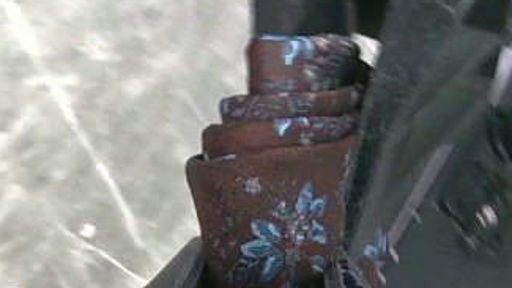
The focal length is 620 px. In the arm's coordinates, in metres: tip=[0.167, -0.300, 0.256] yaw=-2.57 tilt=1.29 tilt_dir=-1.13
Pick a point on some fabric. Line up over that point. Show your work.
Fabric: pixel (268, 180)
Going straight down, the gripper lands at: (271, 256)
Error right in the image ≈ -0.014 m
Error up in the image ≈ 0.006 m
Image right, in the arm's axes = (cos(yaw), sin(yaw)) = (cos(-2.57), sin(-2.57)) = (-0.841, -0.541)
Image up, in the arm's axes = (-sin(yaw), cos(yaw)) = (0.541, -0.841)
Move = error right · image right + error up · image up = -0.014 · (-0.841, -0.541) + 0.006 · (0.541, -0.841) = (0.015, 0.003) m
Goal = tip + move = (0.167, -0.300) + (0.015, 0.003) = (0.182, -0.297) m
Length of the move = √(0.015² + 0.003²) = 0.015 m
Lined up before the move (within 0.02 m)? 0.015 < 0.02, so yes
